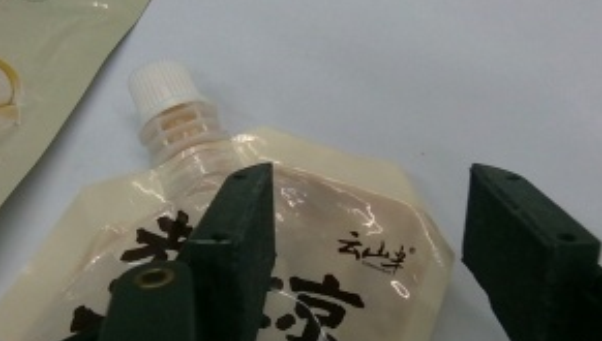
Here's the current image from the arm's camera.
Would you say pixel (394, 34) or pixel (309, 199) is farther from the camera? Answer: pixel (394, 34)
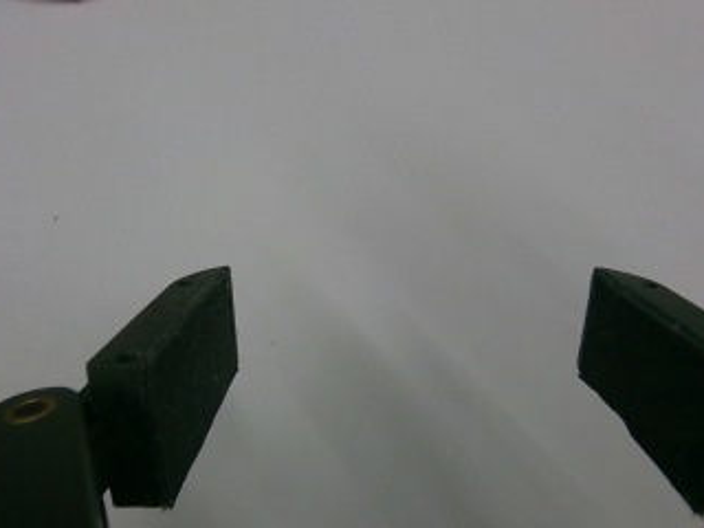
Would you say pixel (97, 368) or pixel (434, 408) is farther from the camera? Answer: pixel (434, 408)
